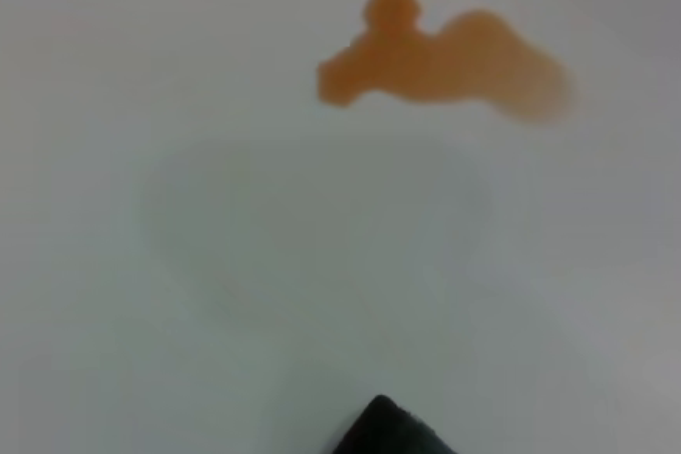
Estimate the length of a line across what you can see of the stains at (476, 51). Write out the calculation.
Real size ≈ 6.8 cm
Endpoints: (352, 42), (554, 58)
Apparent size = sqrt((554 - 352)^2 + (58 - 42)^2) = 203 px
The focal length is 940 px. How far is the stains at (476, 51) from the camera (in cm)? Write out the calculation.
Distance = focal length * real size / apparent size = 940 * 6.8 / 203 = 31.5 cm
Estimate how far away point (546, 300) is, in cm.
27.1
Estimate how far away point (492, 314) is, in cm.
26.7
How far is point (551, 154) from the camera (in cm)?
29.8
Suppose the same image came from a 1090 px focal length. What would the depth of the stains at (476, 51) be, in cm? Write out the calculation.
Distance = focal length * real size / apparent size = 1090 * 6.8 / 203 = 36.5 cm
